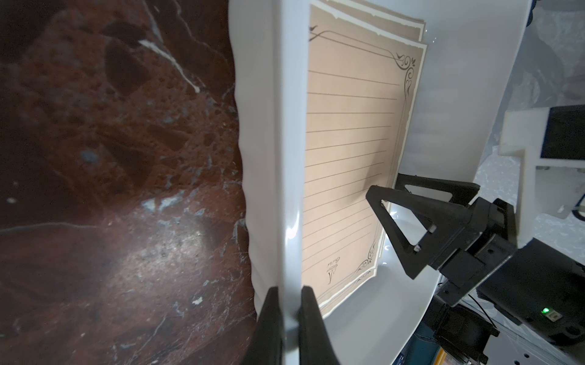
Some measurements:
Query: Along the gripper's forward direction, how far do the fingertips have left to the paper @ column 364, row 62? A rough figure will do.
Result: 11 cm
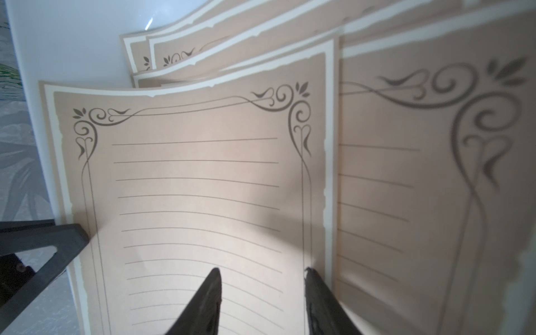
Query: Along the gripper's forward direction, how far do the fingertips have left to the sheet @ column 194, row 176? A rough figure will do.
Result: 5 cm
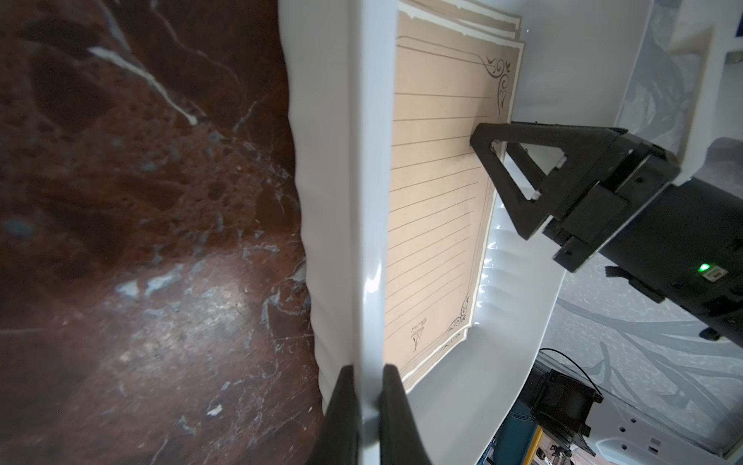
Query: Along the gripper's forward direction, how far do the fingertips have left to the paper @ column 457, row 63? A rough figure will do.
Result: 12 cm
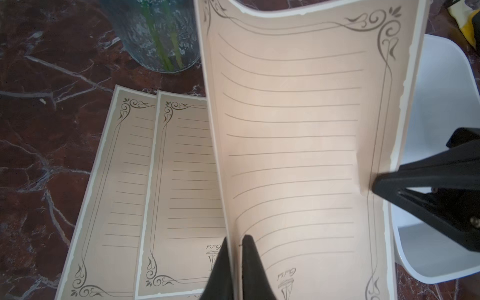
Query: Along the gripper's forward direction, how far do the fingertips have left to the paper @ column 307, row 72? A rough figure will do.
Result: 7 cm
